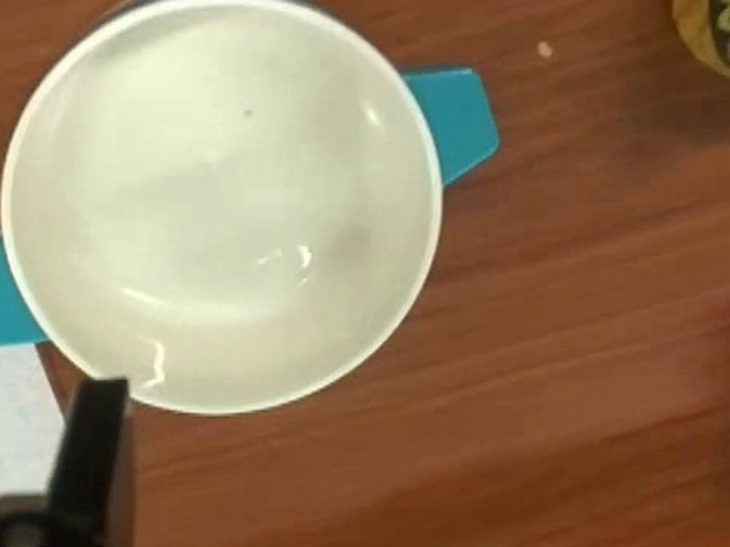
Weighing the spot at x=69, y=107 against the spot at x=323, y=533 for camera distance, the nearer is the spot at x=69, y=107.
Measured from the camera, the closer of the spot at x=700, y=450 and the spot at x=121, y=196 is the spot at x=121, y=196.
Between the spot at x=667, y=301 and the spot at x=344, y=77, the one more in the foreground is the spot at x=344, y=77.
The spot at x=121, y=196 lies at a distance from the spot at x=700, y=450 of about 238 millimeters.
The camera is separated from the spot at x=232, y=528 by 437 millimeters.
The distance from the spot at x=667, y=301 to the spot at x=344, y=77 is 147 millimeters.
